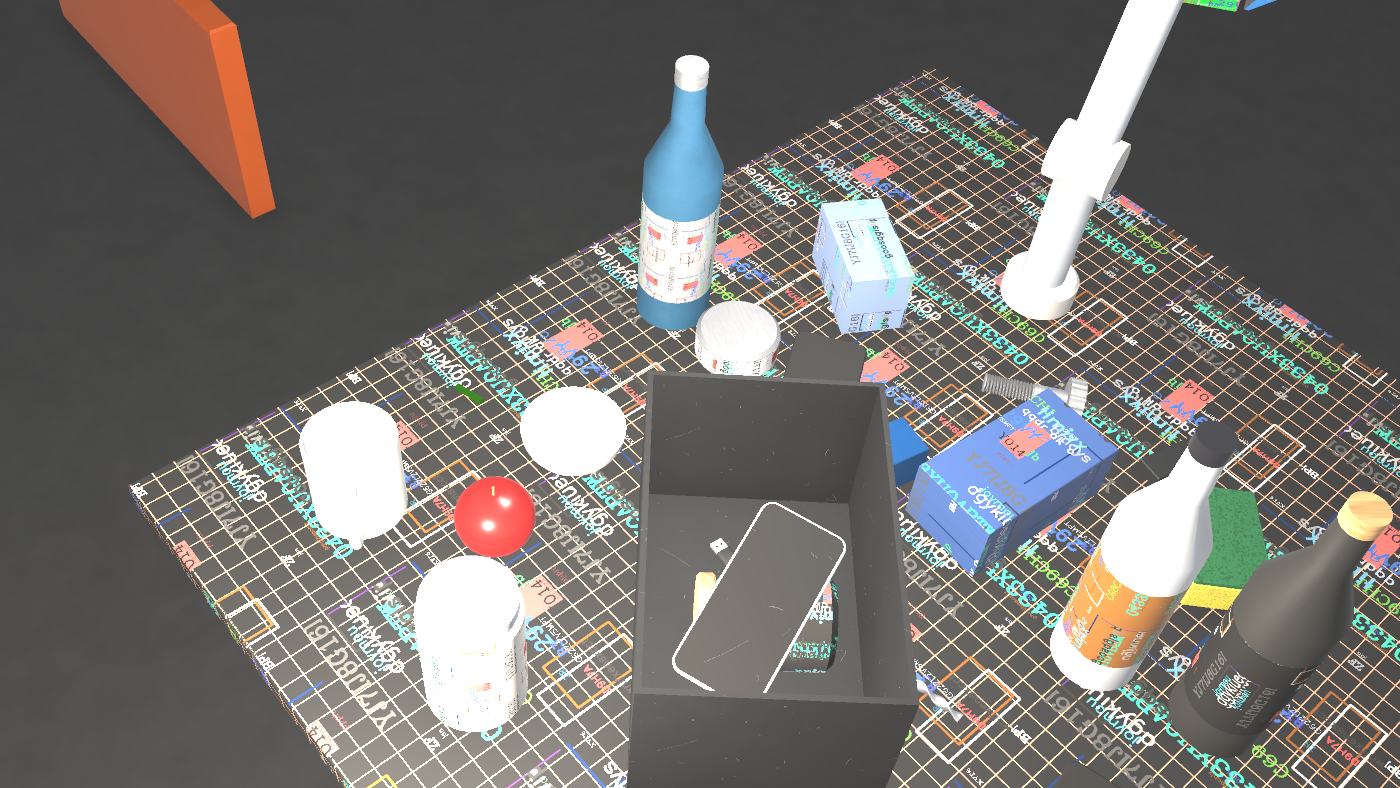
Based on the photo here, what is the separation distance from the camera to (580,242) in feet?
7.83

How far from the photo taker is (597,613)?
1.18m

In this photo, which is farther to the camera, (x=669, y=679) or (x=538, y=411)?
(x=538, y=411)

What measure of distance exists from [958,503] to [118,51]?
6.497ft

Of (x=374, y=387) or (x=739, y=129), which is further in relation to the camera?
(x=739, y=129)

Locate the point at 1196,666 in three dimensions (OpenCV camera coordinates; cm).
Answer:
(40.4, 22.2, 111.1)

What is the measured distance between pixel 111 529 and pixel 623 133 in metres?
1.17

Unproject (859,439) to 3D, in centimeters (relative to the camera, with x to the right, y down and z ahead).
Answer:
(14.0, 4.0, 120.3)

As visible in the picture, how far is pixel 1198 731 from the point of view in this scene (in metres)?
1.12

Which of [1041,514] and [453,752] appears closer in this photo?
[453,752]

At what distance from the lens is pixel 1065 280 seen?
4.752ft

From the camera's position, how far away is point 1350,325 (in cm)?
239.4

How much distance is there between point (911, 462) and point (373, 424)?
492 millimetres

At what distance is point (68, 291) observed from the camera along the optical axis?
2.22 meters

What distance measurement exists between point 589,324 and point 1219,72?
1.99 metres

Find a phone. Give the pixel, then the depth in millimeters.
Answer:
(760, 603), 1091 millimeters

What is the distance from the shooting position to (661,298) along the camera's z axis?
4.512 feet

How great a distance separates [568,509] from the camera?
125.1 cm

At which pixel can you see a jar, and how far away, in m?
(472, 643), 0.998 m
